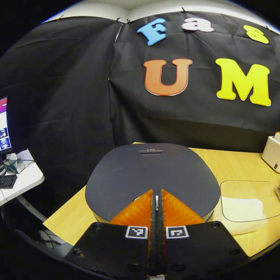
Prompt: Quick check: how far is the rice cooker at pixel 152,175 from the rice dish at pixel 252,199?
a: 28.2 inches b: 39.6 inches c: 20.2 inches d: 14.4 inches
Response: d

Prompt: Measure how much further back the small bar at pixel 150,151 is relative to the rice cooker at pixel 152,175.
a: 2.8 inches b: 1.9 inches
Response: a

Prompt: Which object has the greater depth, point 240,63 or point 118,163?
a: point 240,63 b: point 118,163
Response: a

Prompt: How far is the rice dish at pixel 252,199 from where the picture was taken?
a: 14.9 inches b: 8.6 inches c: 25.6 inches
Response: b

